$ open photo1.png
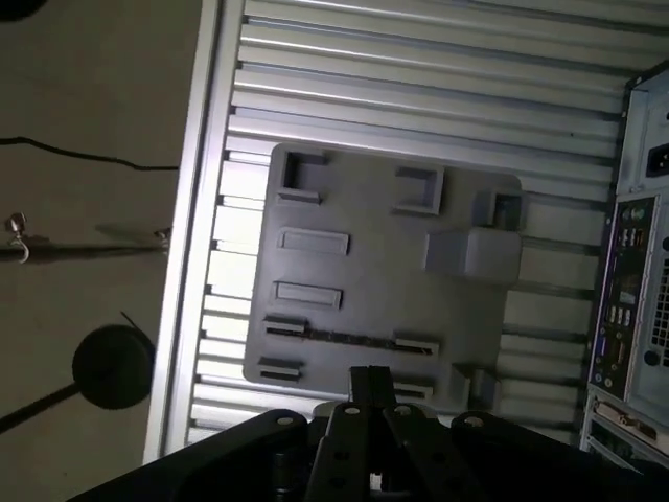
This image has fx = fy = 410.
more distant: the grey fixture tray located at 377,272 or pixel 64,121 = Pixel 64,121
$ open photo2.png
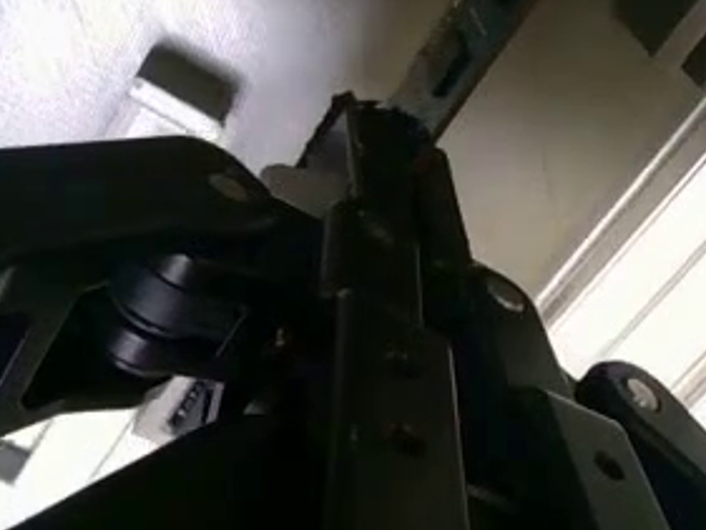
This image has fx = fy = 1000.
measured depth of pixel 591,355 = 8.5 inches
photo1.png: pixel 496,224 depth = 13.5 inches
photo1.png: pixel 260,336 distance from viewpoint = 13.9 inches
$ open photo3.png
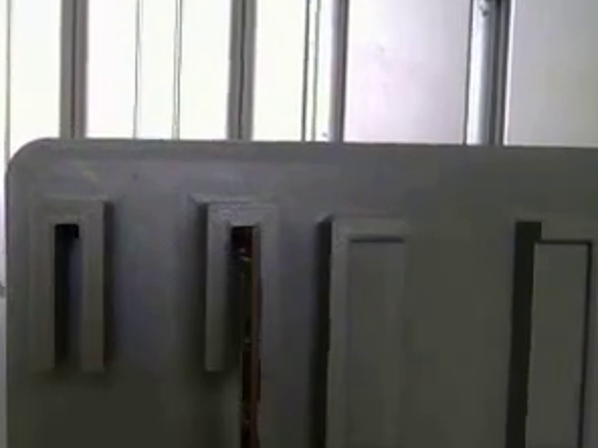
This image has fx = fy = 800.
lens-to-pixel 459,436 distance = 7.6 inches
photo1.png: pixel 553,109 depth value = 14.1 inches
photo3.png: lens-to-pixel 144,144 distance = 7.1 inches
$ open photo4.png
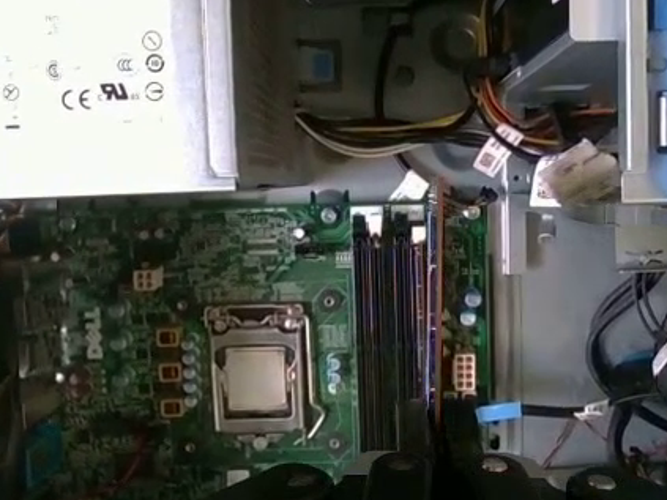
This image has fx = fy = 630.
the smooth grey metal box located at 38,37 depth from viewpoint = 6.8 inches
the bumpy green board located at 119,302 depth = 12.9 inches
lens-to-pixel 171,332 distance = 12.6 inches
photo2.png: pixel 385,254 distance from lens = 4.4 inches
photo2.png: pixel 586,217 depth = 7.5 inches
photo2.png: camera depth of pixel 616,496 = 3.4 inches
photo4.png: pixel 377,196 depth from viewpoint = 12.6 inches
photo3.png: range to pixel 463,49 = 7.9 inches
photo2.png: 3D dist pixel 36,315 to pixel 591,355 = 5.8 inches
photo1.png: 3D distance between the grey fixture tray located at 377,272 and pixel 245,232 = 4.7 inches
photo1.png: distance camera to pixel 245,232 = 14.2 inches
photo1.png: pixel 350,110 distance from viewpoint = 14.1 inches
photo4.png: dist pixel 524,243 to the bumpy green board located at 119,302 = 8.3 inches
